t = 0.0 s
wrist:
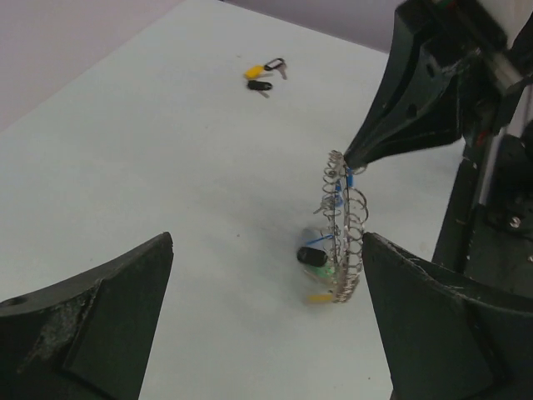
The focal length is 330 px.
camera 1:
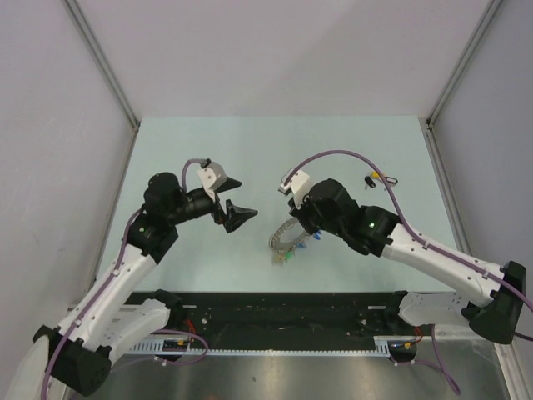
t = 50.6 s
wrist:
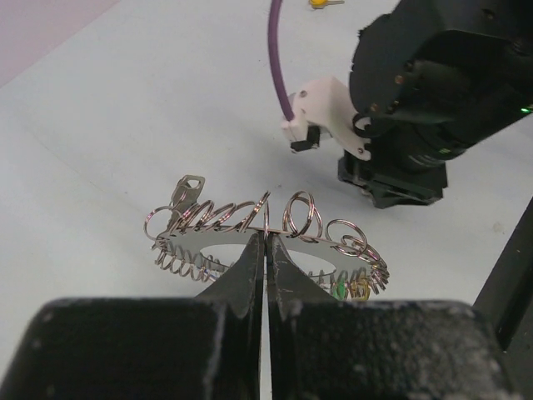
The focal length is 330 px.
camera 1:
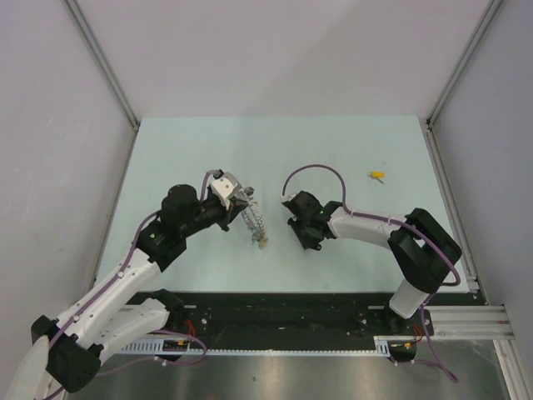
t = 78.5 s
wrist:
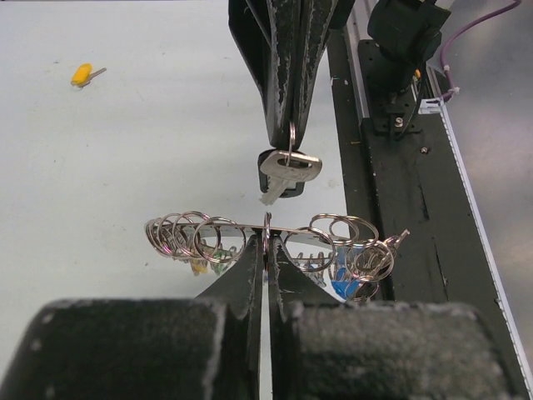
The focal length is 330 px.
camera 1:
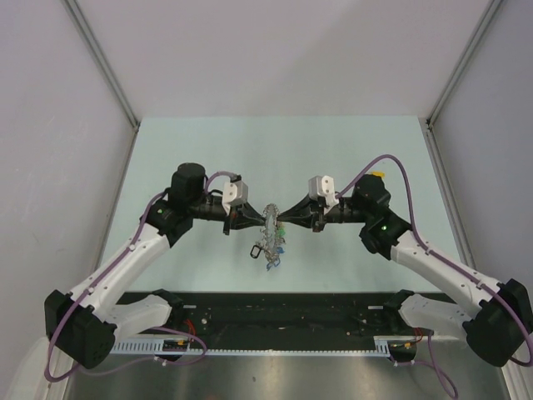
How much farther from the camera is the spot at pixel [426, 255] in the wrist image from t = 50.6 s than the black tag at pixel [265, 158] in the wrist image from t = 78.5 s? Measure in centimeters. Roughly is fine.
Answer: 22
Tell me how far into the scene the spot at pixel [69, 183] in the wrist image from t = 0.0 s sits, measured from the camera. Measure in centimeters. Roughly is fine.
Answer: 50
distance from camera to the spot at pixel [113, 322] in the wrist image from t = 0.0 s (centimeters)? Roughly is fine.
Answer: 9
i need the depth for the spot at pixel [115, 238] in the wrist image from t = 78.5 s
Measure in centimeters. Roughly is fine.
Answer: 41
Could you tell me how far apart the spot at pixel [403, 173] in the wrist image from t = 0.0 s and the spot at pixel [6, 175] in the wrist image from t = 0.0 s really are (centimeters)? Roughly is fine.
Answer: 63
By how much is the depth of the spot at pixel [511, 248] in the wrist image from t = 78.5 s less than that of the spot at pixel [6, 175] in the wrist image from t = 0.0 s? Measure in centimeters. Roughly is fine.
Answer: 12
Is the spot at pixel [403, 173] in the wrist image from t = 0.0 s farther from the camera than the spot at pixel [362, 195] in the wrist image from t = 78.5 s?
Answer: yep
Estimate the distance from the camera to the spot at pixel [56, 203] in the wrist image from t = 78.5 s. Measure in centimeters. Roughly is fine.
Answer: 44
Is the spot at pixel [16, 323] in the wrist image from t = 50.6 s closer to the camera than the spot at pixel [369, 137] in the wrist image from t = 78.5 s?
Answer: yep
